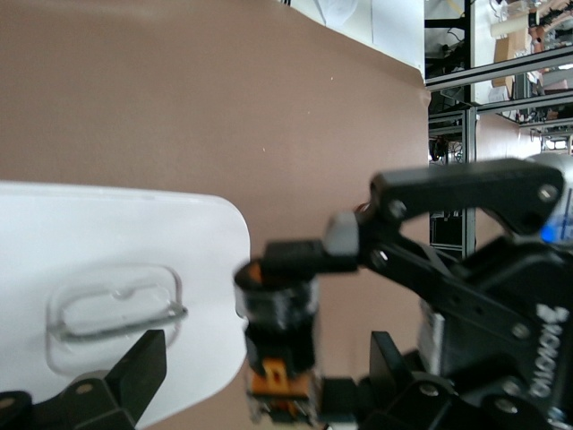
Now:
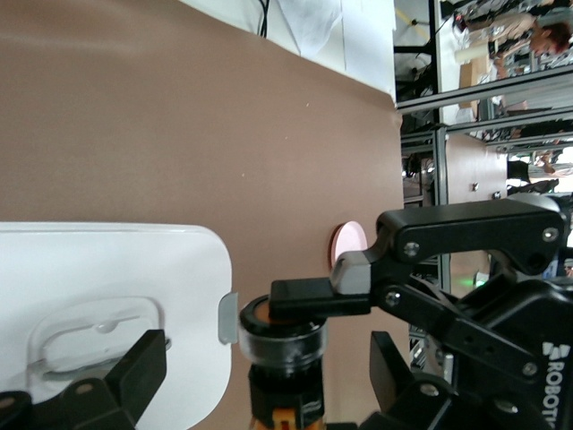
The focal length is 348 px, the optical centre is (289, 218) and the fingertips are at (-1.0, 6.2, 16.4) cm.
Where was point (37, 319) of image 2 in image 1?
[55, 282]
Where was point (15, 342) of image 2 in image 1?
[34, 304]
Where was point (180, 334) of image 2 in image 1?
[197, 305]
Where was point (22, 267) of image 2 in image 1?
[40, 230]
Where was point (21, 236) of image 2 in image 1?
[38, 199]
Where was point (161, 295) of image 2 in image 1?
[178, 264]
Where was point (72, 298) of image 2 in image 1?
[90, 263]
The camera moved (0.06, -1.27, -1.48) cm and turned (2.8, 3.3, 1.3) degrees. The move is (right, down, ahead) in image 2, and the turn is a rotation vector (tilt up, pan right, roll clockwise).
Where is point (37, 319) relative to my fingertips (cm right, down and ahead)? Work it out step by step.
Match in image 1: (55, 282)
Lens distortion: small
Corrected for the turn = (55, 282) rotated by (-2.8, -3.3, -1.3) degrees = (24, 309)
Parallax in x = 24 - 37 = -13 px
Pixels from centre = 24 - 289 = -265 px
Depth = (focal length * move right - pixels from centre * move ahead) / parallax = (348 * 0.06 - (-265) * (-1.48)) / (-13) = (20.88 - 392.2) / (-13) = -371.32 / (-13) = 28.6 cm
Right of the camera ≈ -21.0 cm
Down from the camera ≈ 8.3 cm
From the fingertips = (right, down, depth) - fingertips = (-21.0, 8.3, 28.6) - (-1.0, 6.2, 16.4) = (-20.0, 2.1, 12.2) cm
Would the fingertips close on that exact spot? no
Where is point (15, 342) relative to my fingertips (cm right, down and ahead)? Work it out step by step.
Match in image 1: (34, 304)
Lens distortion: small
Corrected for the turn = (34, 304) rotated by (-2.8, -3.3, -1.3) degrees = (0, 333)
Parallax in x = 0 - 15 = -15 px
Pixels from centre = 0 - 289 = -289 px
Depth = (focal length * move right - pixels from centre * move ahead) / parallax = (348 * 0.06 - (-289) * (-1.48)) / (-15) = (20.88 - 427.72) / (-15) = -406.84 / (-15) = 27.1 cm
Right of the camera ≈ -21.5 cm
Down from the camera ≈ 9.7 cm
From the fingertips = (right, down, depth) - fingertips = (-21.5, 9.7, 27.1) - (-1.0, 6.2, 16.4) = (-20.5, 3.5, 10.7) cm
Would the fingertips close on that exact spot? no
